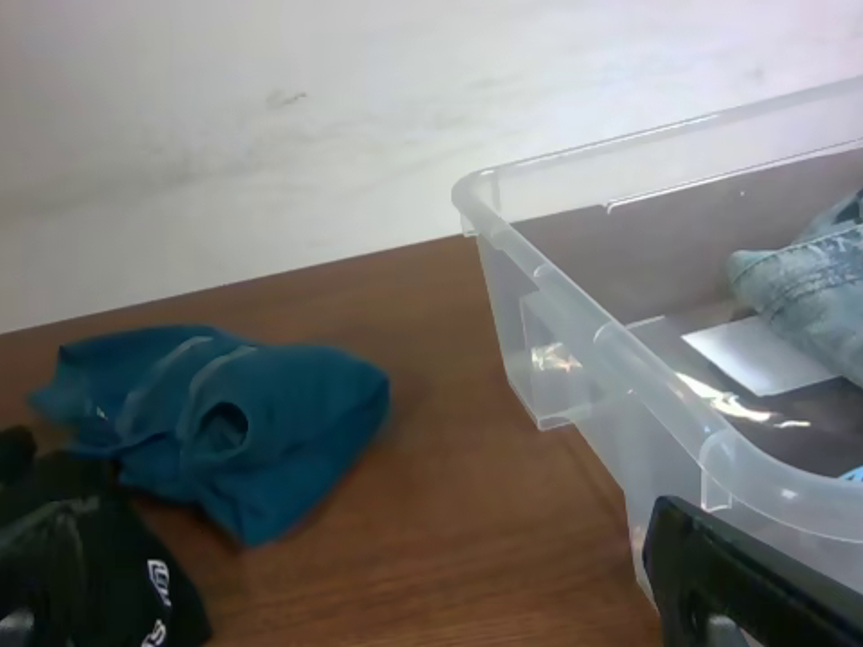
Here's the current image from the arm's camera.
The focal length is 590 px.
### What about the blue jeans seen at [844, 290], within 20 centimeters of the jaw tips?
No

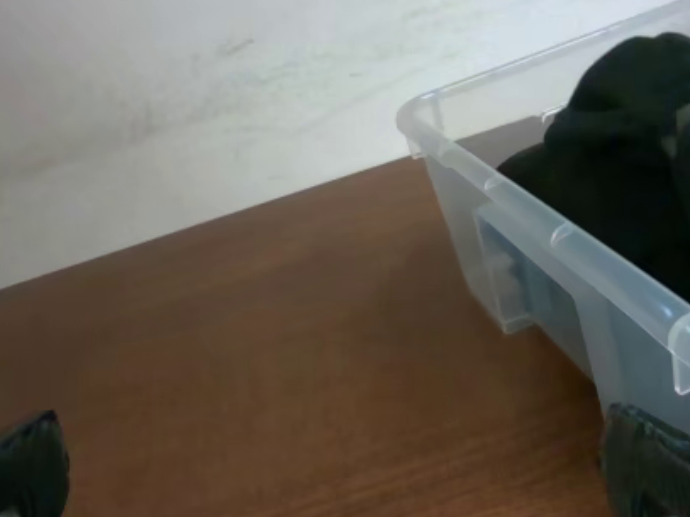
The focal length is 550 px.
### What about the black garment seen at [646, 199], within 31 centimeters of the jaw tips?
Yes

